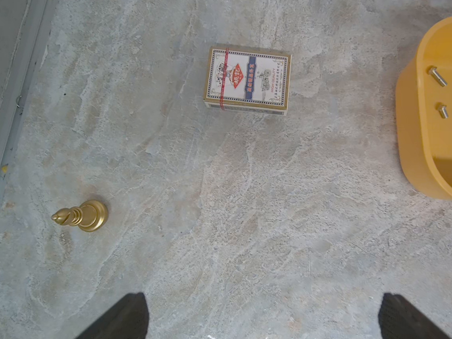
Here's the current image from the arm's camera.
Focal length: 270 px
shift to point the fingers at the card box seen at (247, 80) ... 1.8 centimeters to the left, 2.6 centimeters up.
